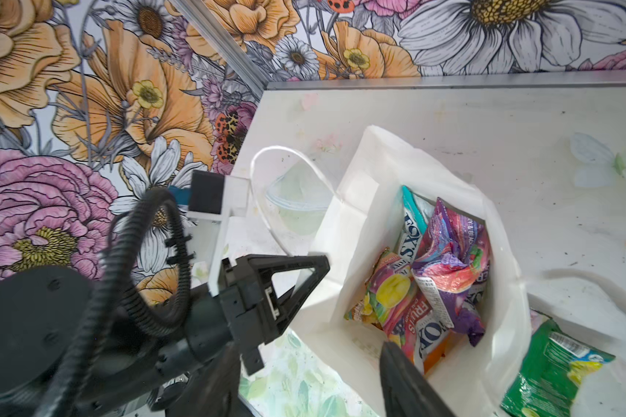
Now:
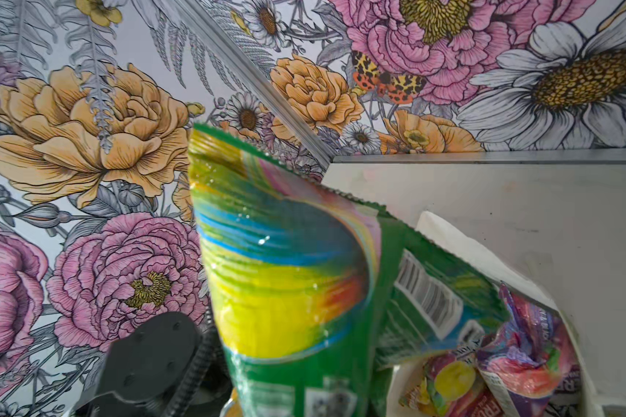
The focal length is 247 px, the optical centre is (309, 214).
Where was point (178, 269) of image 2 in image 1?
[83, 222]
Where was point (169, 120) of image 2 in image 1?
[19, 9]
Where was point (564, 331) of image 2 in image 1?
[486, 235]
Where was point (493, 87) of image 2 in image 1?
out of view
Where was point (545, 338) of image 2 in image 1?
[470, 243]
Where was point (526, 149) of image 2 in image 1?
[457, 73]
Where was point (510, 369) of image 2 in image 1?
[442, 272]
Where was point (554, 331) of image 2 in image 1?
[478, 236]
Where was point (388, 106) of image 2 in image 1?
[327, 16]
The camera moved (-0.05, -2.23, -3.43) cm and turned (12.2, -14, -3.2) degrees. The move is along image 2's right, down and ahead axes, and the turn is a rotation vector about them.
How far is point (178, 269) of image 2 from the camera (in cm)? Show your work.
Same point in image 1: (83, 222)
Lens distortion: small
Corrected for the turn = (83, 222) rotated by (-12.2, 14, 3.2) degrees = (170, 261)
Shift in x = 170 − 178 = -8 px, too small to triangulate
Depth by eye ≈ 66.7 cm
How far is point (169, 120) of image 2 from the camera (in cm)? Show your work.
Same point in image 1: (19, 9)
Lens distortion: small, but non-square pixels can throw off triangulation
Depth by eye ≈ 60.4 cm
